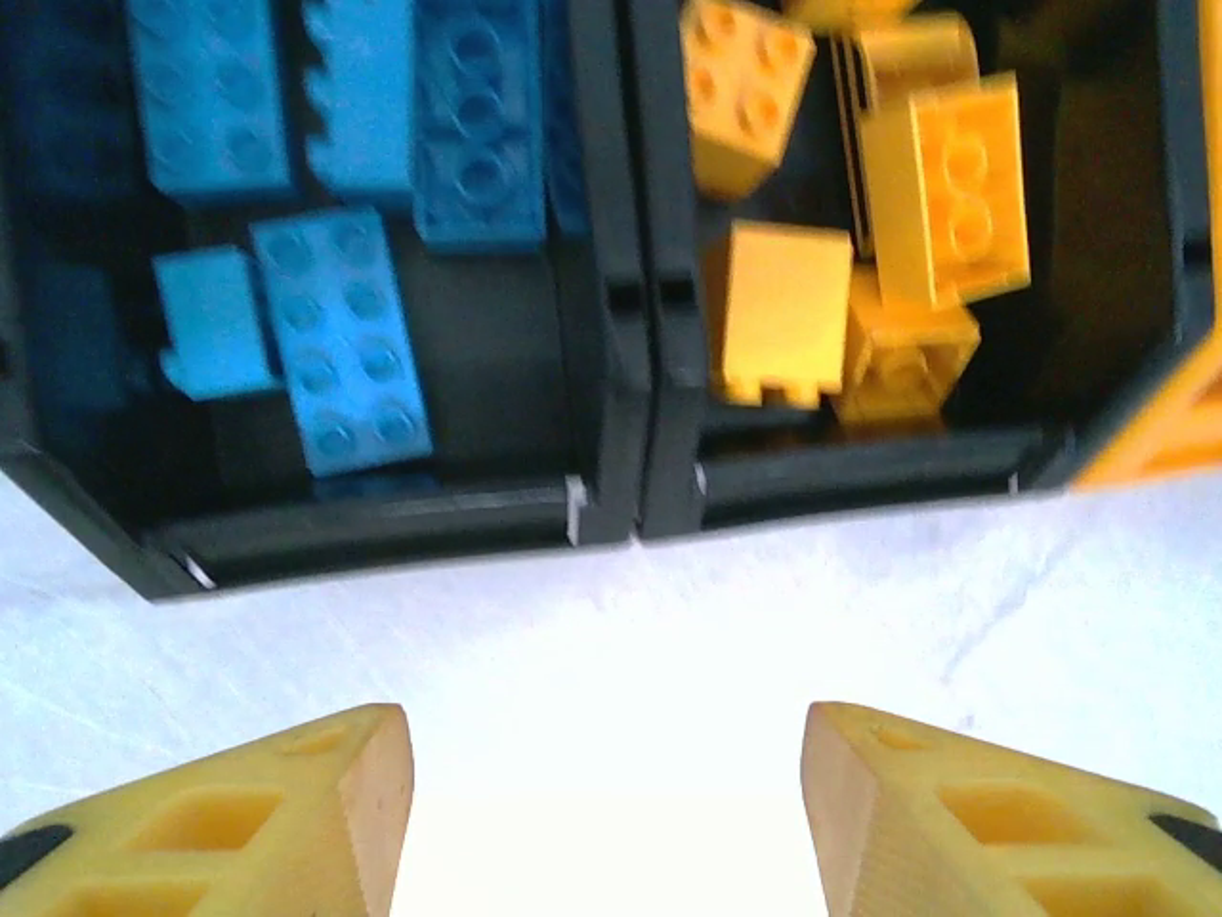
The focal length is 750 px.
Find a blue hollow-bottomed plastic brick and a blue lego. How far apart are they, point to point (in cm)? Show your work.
Blue hollow-bottomed plastic brick: at (363, 86), depth ~ 17.4 cm
Blue lego: at (205, 58), depth ~ 18.3 cm
Offset in the image plane ~ 4.4 cm
Depth offset = 18.3 - 17.4 = 0.9 cm
Total distance = sqrt(offset in the image plane**2 + depth offset**2) = sqrt(4.4**2 + 0.9**2) = 4.5 cm
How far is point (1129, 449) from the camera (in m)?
0.189
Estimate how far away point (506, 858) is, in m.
0.227
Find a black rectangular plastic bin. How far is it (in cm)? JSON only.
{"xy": [193, 497], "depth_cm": 18.8}
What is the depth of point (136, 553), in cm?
16.2
